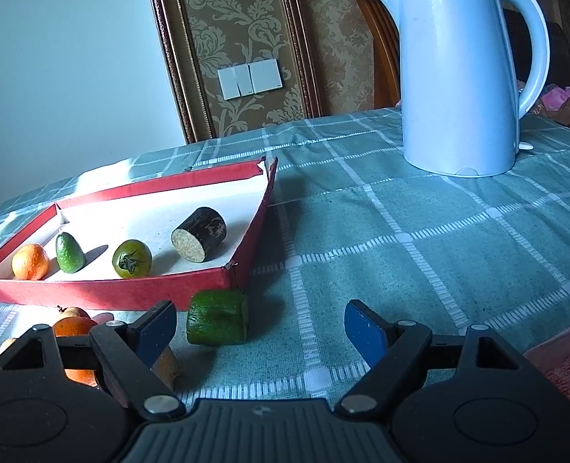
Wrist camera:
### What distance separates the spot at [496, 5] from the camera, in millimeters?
247 mm

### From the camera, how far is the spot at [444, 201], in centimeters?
28.5 cm

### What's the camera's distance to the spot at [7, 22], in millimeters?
578 mm

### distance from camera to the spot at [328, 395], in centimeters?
14.7 cm

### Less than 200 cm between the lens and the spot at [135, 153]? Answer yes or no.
yes

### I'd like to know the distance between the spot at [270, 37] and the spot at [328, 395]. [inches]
36.6 in

